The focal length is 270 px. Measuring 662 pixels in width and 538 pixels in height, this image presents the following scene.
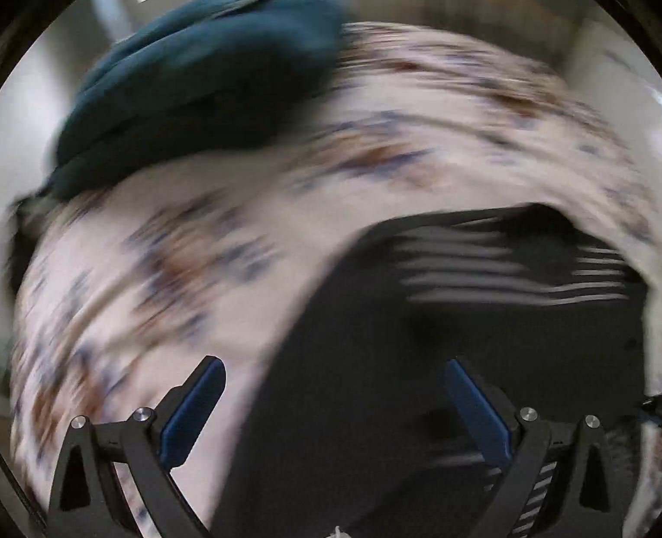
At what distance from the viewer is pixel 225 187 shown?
33.6 centimetres

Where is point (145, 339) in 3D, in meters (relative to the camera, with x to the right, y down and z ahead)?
(-0.218, 0.080, 0.249)

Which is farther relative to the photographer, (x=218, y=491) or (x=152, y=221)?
(x=152, y=221)

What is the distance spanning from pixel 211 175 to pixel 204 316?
0.707 ft

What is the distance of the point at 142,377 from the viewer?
0.230 meters

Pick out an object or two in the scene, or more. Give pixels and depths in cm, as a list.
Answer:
- floral bedspread (211, 261): 28.6 cm
- dark teal folded blanket (201, 85): 23.1 cm

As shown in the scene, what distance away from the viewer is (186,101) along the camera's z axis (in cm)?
25.2

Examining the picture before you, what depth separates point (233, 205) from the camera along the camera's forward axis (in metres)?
0.319

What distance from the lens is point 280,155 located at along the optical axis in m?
0.356

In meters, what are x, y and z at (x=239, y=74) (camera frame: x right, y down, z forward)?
(-0.102, -0.219, 0.228)

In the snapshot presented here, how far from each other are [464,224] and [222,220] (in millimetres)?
289

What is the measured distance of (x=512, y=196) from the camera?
0.971ft

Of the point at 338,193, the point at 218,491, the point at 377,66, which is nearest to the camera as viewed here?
the point at 218,491

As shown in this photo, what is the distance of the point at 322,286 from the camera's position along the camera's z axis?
0.259 m

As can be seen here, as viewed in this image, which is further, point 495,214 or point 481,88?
point 481,88

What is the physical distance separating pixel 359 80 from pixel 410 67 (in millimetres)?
139

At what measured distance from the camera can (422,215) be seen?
0.286m

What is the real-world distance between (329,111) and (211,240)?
0.278m
